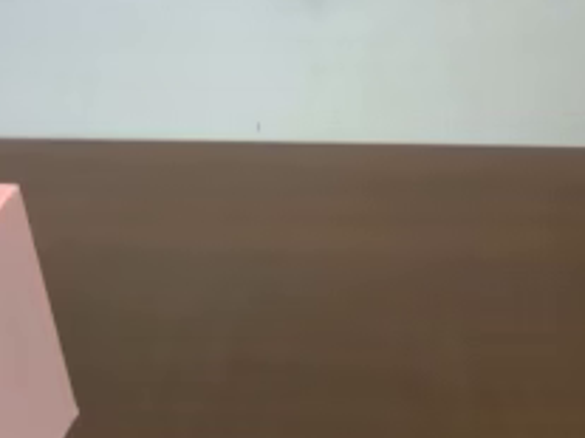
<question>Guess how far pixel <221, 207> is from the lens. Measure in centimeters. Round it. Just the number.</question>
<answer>56</answer>
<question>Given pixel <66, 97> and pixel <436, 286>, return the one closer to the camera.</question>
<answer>pixel <436, 286></answer>
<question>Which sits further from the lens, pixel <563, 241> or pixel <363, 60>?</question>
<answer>pixel <363, 60></answer>
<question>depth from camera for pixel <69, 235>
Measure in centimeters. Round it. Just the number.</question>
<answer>54</answer>
